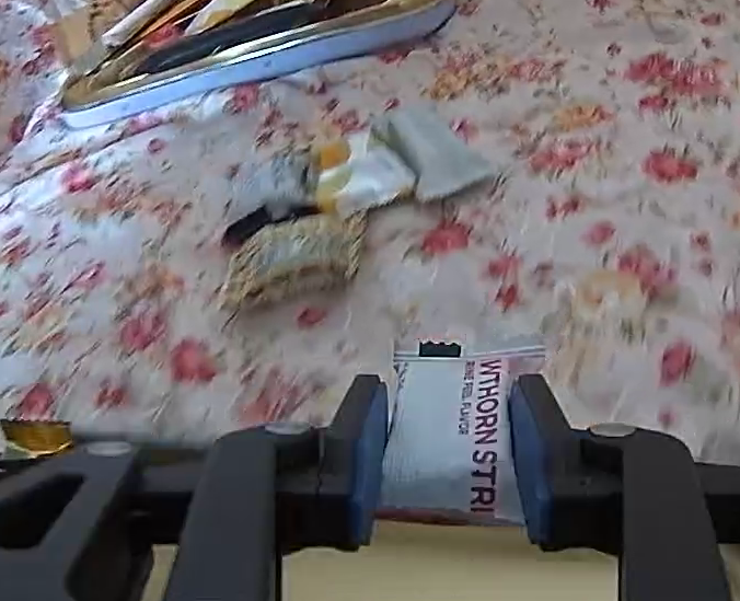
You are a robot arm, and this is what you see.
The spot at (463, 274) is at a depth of 35.5 cm.
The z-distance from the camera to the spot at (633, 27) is 45.0 cm.
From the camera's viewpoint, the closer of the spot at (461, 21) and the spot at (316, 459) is the spot at (316, 459).
